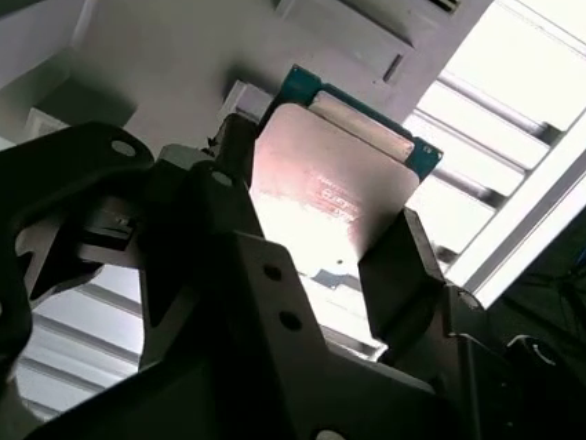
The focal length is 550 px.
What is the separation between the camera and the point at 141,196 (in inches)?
4.14

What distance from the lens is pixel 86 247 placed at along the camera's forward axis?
104 mm

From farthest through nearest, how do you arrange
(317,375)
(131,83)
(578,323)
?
(578,323), (131,83), (317,375)

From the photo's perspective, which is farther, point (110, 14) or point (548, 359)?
point (110, 14)

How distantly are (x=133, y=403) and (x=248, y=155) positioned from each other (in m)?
0.075

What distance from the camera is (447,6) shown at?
202mm

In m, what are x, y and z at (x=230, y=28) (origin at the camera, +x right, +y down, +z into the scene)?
(-0.026, -0.082, 0.231)

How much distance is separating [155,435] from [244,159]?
7.6 cm

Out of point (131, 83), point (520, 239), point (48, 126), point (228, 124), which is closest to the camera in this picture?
point (228, 124)

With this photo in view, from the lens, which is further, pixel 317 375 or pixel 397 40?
pixel 397 40

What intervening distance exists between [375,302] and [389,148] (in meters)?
0.041

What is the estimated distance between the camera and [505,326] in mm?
1345

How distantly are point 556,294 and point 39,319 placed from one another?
1200mm

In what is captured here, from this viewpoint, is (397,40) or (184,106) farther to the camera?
(184,106)

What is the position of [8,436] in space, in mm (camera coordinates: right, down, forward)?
(-34, 26, 63)

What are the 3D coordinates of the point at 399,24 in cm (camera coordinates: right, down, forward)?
(4.4, -8.1, 22.8)

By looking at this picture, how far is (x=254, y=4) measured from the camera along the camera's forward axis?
22.6 centimetres

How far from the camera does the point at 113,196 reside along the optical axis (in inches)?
4.05

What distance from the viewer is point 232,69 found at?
240 millimetres

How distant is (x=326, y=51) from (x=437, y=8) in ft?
0.155

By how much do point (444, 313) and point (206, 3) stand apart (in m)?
0.170

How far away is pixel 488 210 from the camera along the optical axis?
28.2 cm

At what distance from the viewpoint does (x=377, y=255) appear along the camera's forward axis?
6.01 inches
